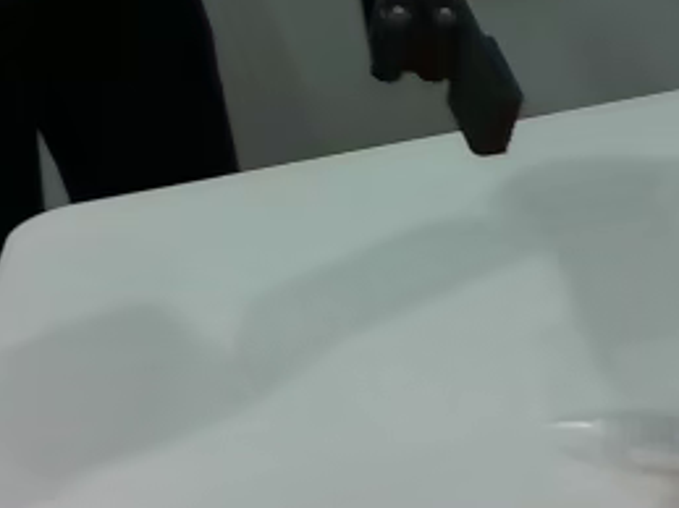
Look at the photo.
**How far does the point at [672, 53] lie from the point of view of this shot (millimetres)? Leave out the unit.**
1974

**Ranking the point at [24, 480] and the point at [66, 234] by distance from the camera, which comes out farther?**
point at [66, 234]

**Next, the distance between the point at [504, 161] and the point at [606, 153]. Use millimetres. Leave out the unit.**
48

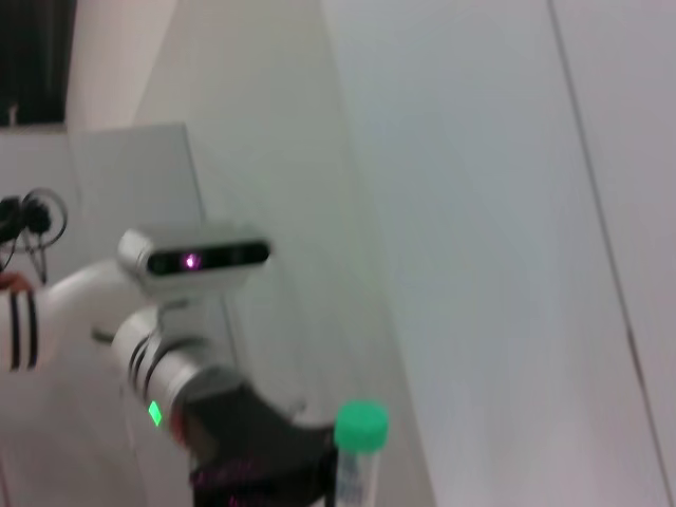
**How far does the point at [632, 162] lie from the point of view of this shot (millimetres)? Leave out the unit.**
537

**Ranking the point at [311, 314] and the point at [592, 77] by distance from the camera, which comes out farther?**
point at [311, 314]

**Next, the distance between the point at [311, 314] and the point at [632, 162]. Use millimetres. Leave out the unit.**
1078

